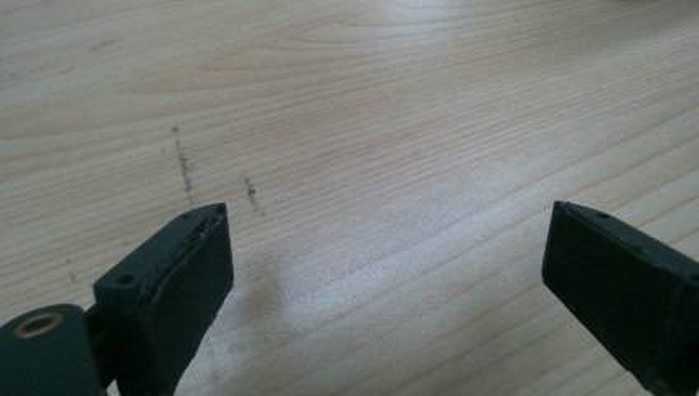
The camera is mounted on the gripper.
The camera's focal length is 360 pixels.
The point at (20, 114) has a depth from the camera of 14 centimetres.
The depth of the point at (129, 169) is 13 centimetres.
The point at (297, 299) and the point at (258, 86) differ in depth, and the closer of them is the point at (297, 299).
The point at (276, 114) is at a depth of 14 centimetres.
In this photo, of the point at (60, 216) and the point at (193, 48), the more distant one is the point at (193, 48).
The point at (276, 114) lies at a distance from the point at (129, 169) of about 6 centimetres.
